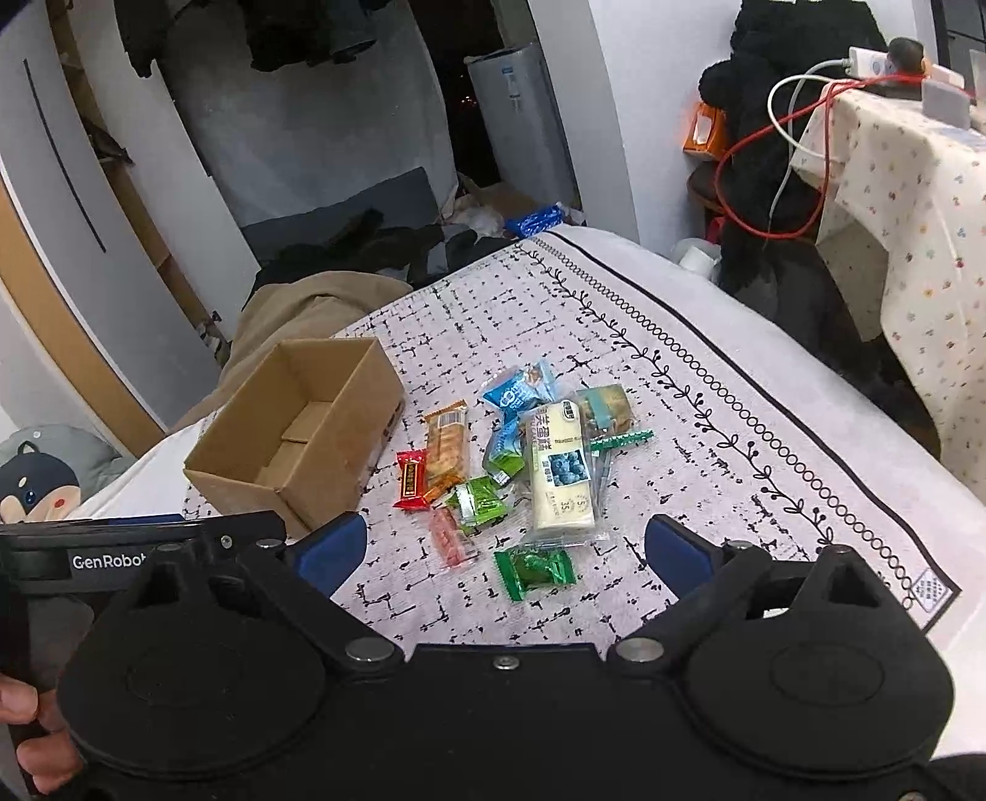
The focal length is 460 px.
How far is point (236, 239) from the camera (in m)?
1.581
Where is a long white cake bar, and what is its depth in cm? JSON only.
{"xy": [562, 472], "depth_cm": 32.6}
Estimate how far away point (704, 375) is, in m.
0.410
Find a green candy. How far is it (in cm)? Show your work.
Position in the image: (537, 572)
Edge pixels: (501, 578), (569, 555)
Size in the image = √((569 − 501)² + (578 − 555)²) = 72 px
Physical size ≈ 5.2 cm
Distance = focal length × physical size ÷ size in the image = 460 × 5.2 ÷ 72 = 33.2 cm
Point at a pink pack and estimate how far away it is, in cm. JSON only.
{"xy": [450, 536], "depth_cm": 34.9}
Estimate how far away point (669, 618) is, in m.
0.064
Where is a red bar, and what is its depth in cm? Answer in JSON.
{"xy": [411, 479], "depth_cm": 41.2}
